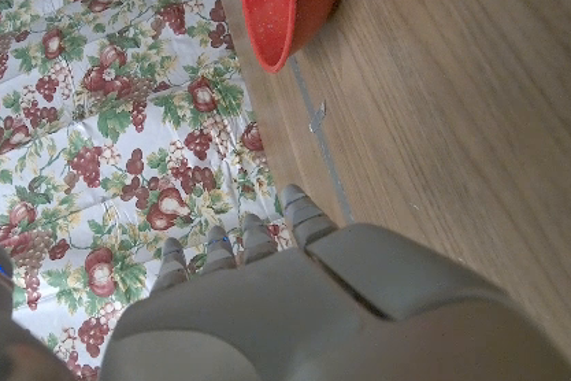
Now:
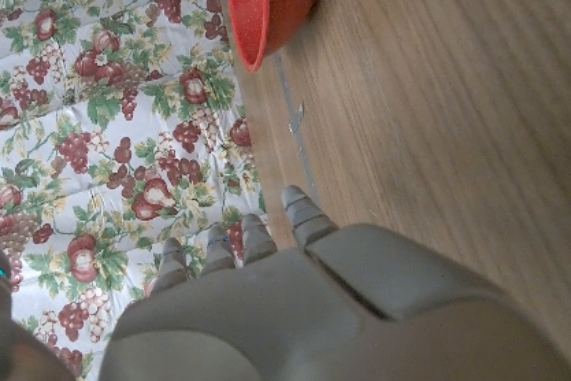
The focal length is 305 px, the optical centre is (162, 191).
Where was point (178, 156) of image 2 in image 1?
[191, 165]
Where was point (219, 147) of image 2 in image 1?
[232, 153]
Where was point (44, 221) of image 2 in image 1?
[59, 236]
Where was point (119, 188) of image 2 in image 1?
[133, 200]
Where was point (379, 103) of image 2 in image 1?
[417, 92]
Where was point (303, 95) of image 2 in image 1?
[324, 93]
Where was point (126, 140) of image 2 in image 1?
[138, 151]
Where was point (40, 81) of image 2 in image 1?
[49, 99]
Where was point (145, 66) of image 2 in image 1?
[153, 78]
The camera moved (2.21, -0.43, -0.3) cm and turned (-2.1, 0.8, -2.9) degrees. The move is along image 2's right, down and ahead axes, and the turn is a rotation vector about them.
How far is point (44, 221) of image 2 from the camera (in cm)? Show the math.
Same point in image 1: (59, 236)
Lens distortion: small
Corrected for the turn = (59, 236) rotated by (2.1, -0.8, 2.9) degrees = (53, 219)
Shift in x = 53 − 44 = 9 px, too small to triangulate
Estimated depth ≈ 66.2 cm
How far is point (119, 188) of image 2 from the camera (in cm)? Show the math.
Same point in image 1: (133, 200)
Lens distortion: small
Corrected for the turn = (133, 200) rotated by (2.1, -0.8, 2.9) degrees = (129, 187)
Shift in x = 129 − 119 = 10 px
Pixels from centre = 129 − 162 = -33 px
Depth = (focal length × move right − pixels from centre × move ahead) / shift = (305 × 2.21 − (-33) × (-0.3)) / 10 = (674.05 − 9.9) / 10 = 664.15 / 10 = 66.4 cm
